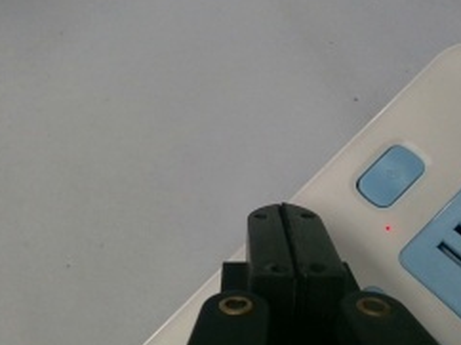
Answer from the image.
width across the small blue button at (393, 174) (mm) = 11
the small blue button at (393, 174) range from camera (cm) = 11
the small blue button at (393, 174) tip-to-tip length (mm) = 18
